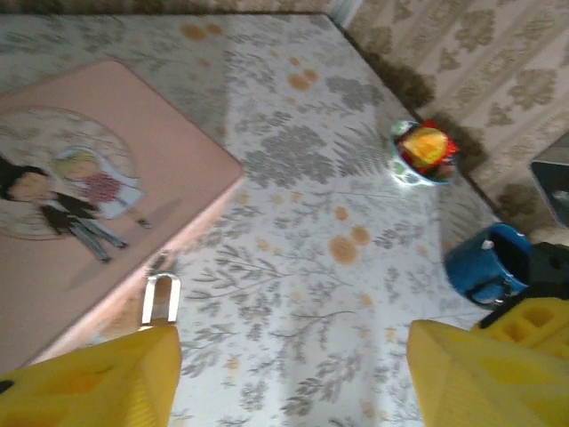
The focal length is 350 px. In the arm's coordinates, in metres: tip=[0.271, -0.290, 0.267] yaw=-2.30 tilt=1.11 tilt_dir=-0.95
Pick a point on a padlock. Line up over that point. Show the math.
Padlock: at (161, 298)
Going straight down, the gripper lands at: (172, 417)
Offset right in the image ~ -0.028 m
Offset up in the image ~ 0.097 m
Image right, in the arm's axes = (cos(yaw), sin(yaw)) = (cos(-2.30), sin(-2.30)) = (-0.666, -0.746)
Image up, in the arm's axes = (-sin(yaw), cos(yaw)) = (0.746, -0.666)
Move = offset right * image right + offset up * image up = -0.028 * (-0.666, -0.746) + 0.097 * (0.746, -0.666) = (0.091, -0.044) m
Goal = tip + move = (0.271, -0.290) + (0.091, -0.044) = (0.362, -0.334) m
Length of the move = sqrt(0.091**2 + (-0.044)**2) = 0.101 m
Lined up already (within 0.02 m)? 0.101 >= 0.02, so no
